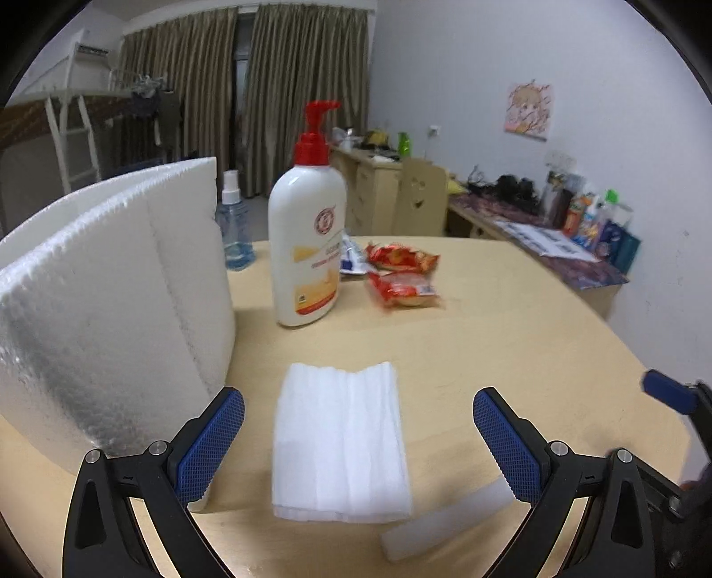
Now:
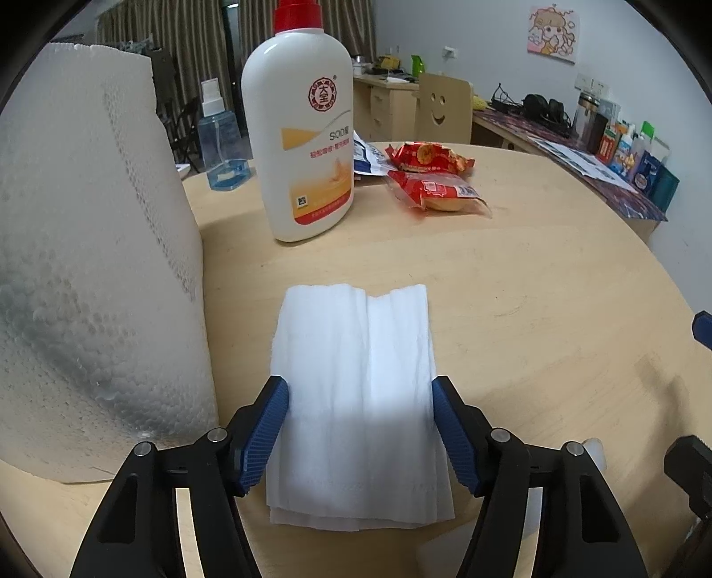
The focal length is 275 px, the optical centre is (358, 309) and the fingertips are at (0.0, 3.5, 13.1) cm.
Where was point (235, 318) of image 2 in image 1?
[250, 380]
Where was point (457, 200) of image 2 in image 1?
[417, 298]
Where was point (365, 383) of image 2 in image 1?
[345, 432]
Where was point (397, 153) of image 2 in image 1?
[374, 254]
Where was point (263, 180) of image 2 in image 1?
[275, 280]
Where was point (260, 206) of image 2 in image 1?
[268, 295]
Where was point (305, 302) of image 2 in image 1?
[302, 373]
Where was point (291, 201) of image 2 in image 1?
[295, 298]
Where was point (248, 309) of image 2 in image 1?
[259, 375]
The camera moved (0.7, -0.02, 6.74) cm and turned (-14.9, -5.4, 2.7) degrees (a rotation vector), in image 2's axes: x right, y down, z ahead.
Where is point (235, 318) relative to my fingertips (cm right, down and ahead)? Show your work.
Match in image 1: (250, 380)
Lens distortion: small
With the camera's turn undone = (250, 380) rotated by (14.9, 5.4, -2.7) degrees = (284, 310)
Shift in x = 284 - 235 = 49 px
Pixels from centre = 284 - 358 = -74 px
Depth = (focal length × move right - pixels from centre × move ahead) / shift = (275 × 0.7 - (-74) × 6.74) / 49 = (192.5 - (-498.76)) / 49 = 691.26 / 49 = 14.1 cm
Right of the camera ≈ -6.8 cm
Down from the camera ≈ 0.5 cm
Offset = (right, down, depth) - fingertips = (-6.8, 0.5, 14.1) - (0.0, 3.5, 13.1) = (-6.8, -3.0, 1.0) cm
Would closing now pinch that exact spot? no
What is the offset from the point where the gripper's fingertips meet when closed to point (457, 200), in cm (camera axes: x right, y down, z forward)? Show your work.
Match in image 1: (417, 298)
Lens distortion: too large to triangulate
Depth by eye ≈ 20.0 cm
Right of the camera ≈ 8.1 cm
Down from the camera ≈ -8.8 cm
Offset = (right, down, depth) - fingertips = (8.1, -8.8, 20.0) - (0.0, 3.5, 13.1) = (8.1, -12.3, 6.9) cm
Would closing now pinch that exact spot? no
